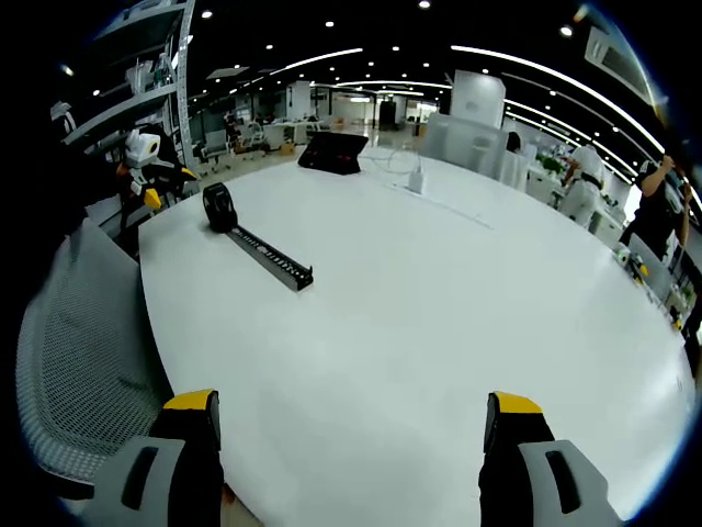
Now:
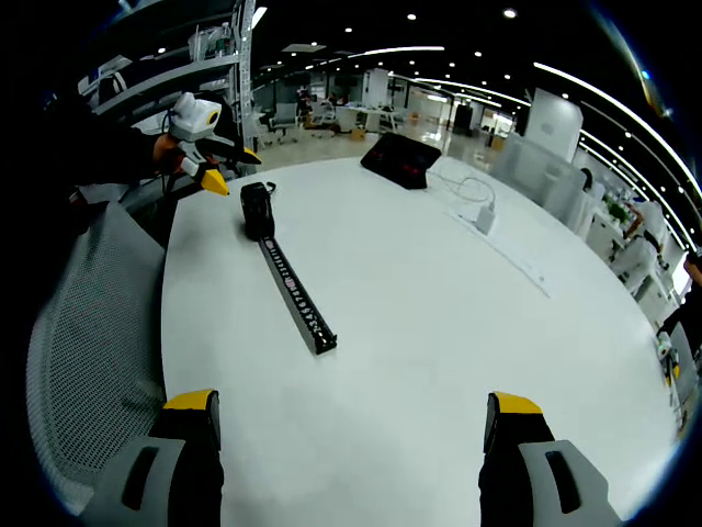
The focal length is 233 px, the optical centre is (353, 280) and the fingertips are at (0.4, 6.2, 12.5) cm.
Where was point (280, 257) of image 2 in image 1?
[248, 235]
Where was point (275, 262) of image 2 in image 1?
[245, 240]
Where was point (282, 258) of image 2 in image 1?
[250, 235]
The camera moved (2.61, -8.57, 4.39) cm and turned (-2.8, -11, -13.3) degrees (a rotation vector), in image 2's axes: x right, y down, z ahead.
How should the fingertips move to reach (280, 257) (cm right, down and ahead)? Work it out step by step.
Same point in image 1: (248, 235)
Lens distortion: too large to triangulate
Depth: about 32.6 cm
Right of the camera: about -10.6 cm
Down from the camera: about -3.3 cm
Offset = (right, down, depth) - fingertips = (-10.6, -3.3, 32.6) - (0.4, 6.2, 12.5) = (-11.0, -9.5, 20.1) cm
If I closed now, would that point be between the fingertips? no
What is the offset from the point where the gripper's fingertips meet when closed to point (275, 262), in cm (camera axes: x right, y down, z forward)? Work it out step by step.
Same point in image 1: (245, 240)
Lens distortion: too large to triangulate
Depth: about 31.7 cm
Right of the camera: about -11.0 cm
Down from the camera: about -2.5 cm
Offset = (right, down, depth) - fingertips = (-11.0, -2.5, 31.7) - (0.4, 6.2, 12.5) = (-11.4, -8.7, 19.2) cm
If I closed now, would that point be between the fingertips? no
